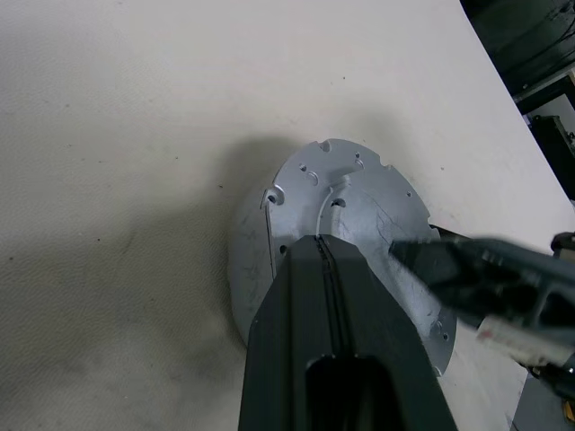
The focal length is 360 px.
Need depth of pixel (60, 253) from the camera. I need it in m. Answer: approx. 0.098 m
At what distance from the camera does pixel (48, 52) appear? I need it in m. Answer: approx. 0.110 m
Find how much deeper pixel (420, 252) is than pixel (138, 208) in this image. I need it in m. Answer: approx. 0.020 m
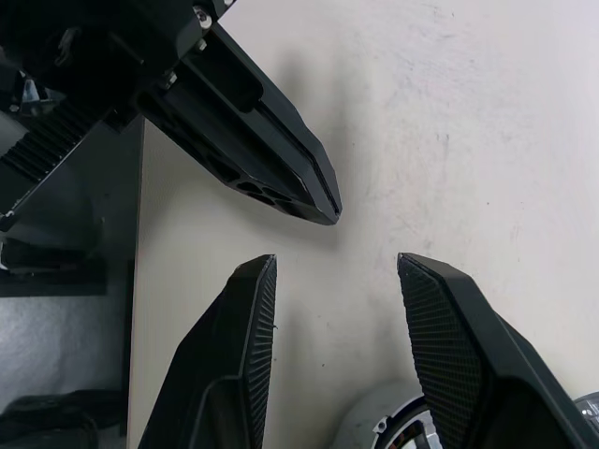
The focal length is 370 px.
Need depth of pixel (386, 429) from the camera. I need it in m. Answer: approx. 0.132 m
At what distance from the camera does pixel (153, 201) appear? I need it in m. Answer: approx. 0.147 m
